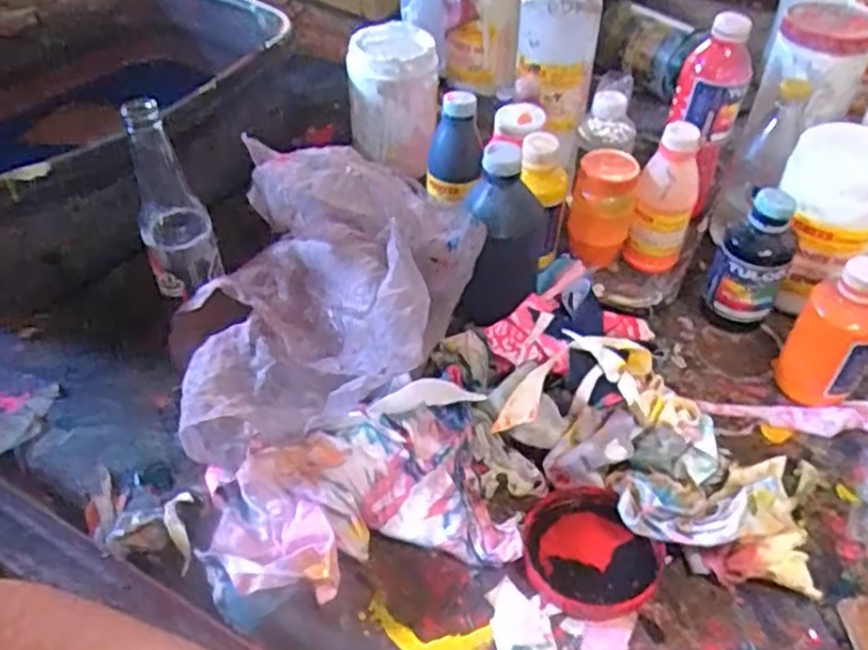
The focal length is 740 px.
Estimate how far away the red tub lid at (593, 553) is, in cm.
50.6
